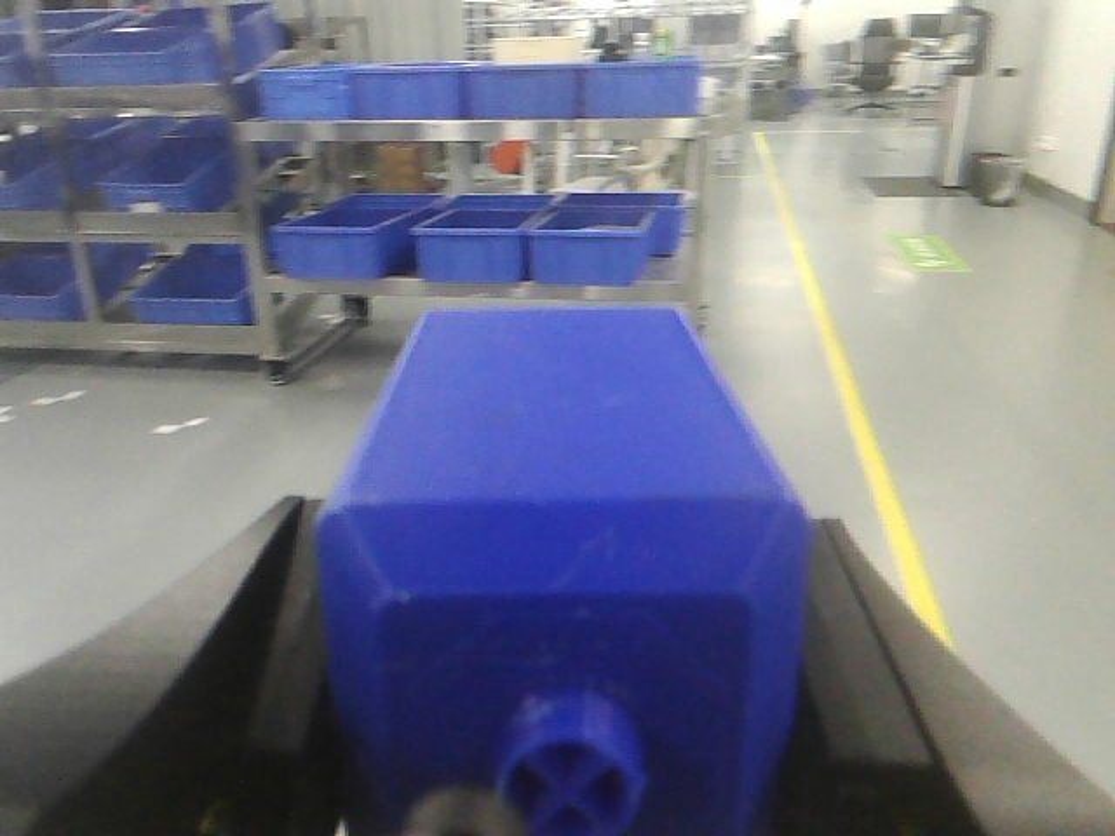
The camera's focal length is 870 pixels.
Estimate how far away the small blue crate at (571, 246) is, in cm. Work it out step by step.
Physical size: about 34.9 cm
Endpoints: (530, 246), (648, 246)
Size in pixels = 648 - 530 = 118 px
Distance from the camera = focal length * physical size / size in pixels = 870 * 34.9 / 118 = 257.3 cm
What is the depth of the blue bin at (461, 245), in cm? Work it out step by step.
Physical size: about 32.8 cm
Endpoints: (416, 244), (524, 248)
Size in pixels = sqrt((524 - 416)^2 + (248 - 244)^2) = 108 px
Distance from the camera = focal length * physical size / size in pixels = 870 * 32.8 / 108 = 264.2 cm
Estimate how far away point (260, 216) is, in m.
2.738
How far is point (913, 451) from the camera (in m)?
2.346
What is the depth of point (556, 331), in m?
0.127
